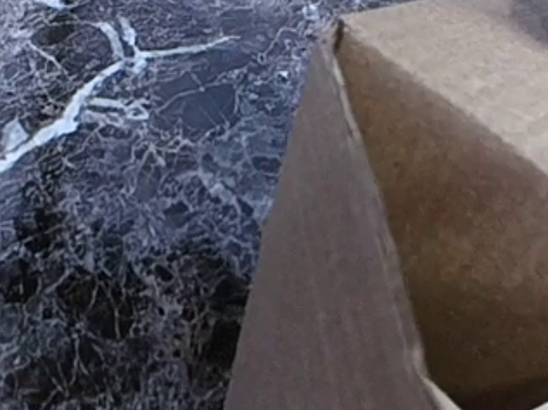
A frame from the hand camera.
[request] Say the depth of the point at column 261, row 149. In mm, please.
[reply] 205 mm
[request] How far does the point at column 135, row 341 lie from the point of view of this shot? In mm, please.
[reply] 148 mm
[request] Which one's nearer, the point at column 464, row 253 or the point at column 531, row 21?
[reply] the point at column 464, row 253
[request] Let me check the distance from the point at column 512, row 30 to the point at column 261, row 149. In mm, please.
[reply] 121 mm
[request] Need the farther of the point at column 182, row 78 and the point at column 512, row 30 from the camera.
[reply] the point at column 182, row 78
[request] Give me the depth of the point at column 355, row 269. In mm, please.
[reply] 68 mm
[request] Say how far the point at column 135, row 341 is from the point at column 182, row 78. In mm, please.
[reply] 105 mm
